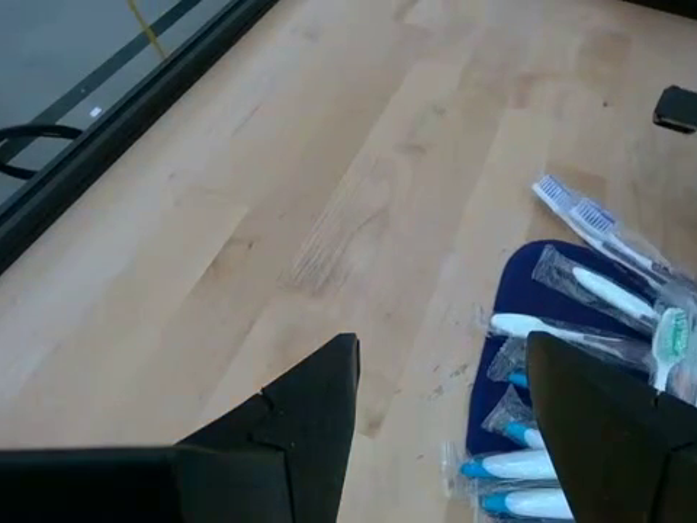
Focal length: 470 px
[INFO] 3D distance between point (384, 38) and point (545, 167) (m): 0.204
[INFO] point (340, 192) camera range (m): 0.346
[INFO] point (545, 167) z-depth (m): 0.357
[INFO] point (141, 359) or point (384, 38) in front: point (141, 359)
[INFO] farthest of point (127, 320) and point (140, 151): point (140, 151)
